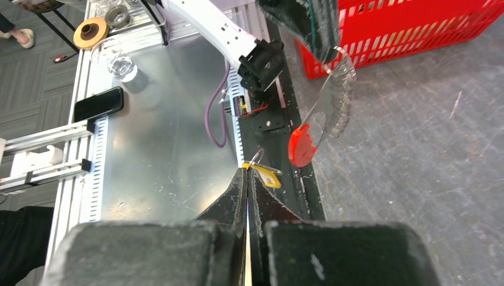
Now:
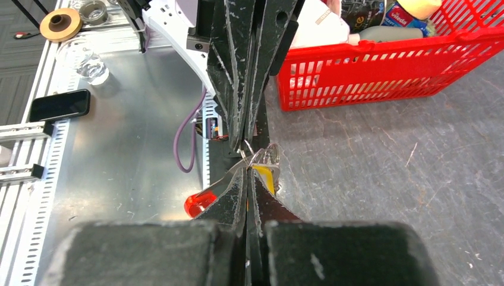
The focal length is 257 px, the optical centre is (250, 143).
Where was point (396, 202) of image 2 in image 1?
[443, 155]
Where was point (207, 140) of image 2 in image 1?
[237, 117]
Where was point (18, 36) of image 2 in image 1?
[57, 59]
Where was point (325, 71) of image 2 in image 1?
[348, 23]
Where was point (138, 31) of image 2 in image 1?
[159, 25]
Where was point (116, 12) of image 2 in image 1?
[137, 13]
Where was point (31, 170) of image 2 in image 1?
[80, 164]
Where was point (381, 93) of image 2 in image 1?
[413, 43]
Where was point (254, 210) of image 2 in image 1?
on the gripper
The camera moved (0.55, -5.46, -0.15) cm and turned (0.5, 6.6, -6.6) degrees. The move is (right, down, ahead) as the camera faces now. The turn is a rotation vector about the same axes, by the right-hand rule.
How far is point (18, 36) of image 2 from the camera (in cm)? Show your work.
Same point in image 1: (57, 59)
Lens distortion: small
Without the rotation = (57, 59) rotated by (-0.5, -6.6, 6.6) degrees = (19, 28)
Shift in y = 28 - 36 = -8 px, too small to triangulate
Depth ≈ 188.9 cm
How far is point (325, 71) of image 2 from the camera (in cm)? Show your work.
Same point in image 1: (348, 23)
Lens distortion: small
Without the rotation = (348, 23) rotated by (-0.5, -6.6, 6.6) degrees = (327, 40)
Shift in y = 40 - 71 = -31 px
Pixels from centre = 40 - 143 = -103 px
Depth = (focal length * move down - pixels from centre * move ahead) / shift = (257 * (-5.46) - (-103) * (-0.15)) / (-31) = (-1403.22 - 15.45) / (-31) = -1418.67 / (-31) = 45.8 cm
